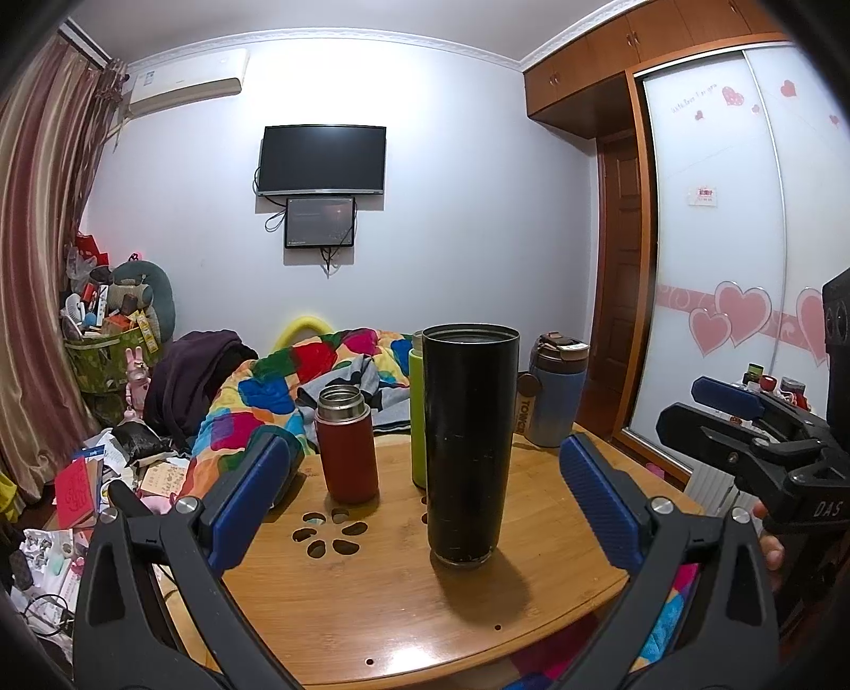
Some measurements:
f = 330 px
Find the tall black cup in the camera frame (x forward, y left, z up) and report its coordinates in cm. Answer: (19.8, -2.6, -6.5)
What are the coordinates, in cm, of the red flask in a camera-centered frame with axes x forward, y left, z up? Answer: (30.6, 7.6, -10.0)
